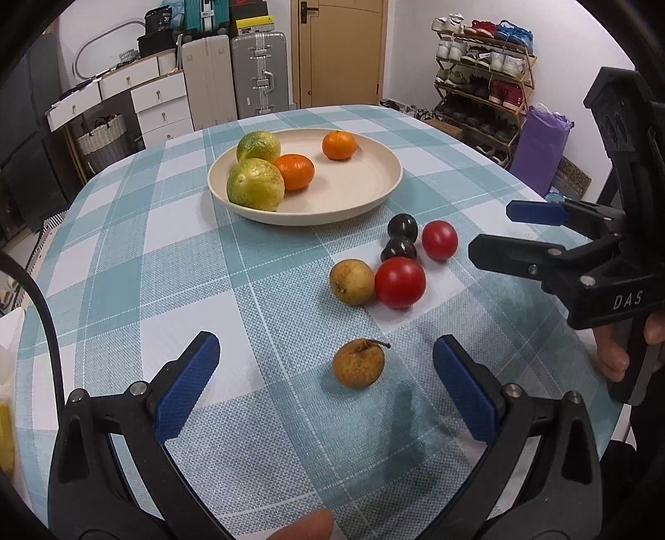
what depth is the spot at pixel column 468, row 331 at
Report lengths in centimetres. Roughly 17.8 cm.
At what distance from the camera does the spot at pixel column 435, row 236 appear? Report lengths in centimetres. Roughly 21.3 cm.
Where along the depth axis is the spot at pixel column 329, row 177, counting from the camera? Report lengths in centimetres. Roughly 32.3 cm.
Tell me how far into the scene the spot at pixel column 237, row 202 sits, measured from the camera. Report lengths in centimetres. Roughly 22.7 cm.
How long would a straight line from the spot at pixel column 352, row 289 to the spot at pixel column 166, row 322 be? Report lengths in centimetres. Roughly 15.5 cm.
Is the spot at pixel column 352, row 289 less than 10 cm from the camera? No.
